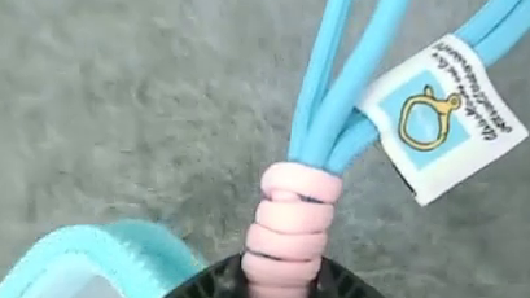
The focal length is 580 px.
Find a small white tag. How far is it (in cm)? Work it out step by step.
Pixel: (441, 118)
Opposite edges: (405, 62), (475, 171)
Apparent size = sqrt((475 - 405)^2 + (171 - 62)^2) = 130 px
Real size ≈ 2.8 cm
Distance from the camera = focal length * real size / apparent size = 580 * 2.8 / 130 = 12.5 cm
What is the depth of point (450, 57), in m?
0.123
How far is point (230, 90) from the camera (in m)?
0.228
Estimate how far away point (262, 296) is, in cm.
12.6
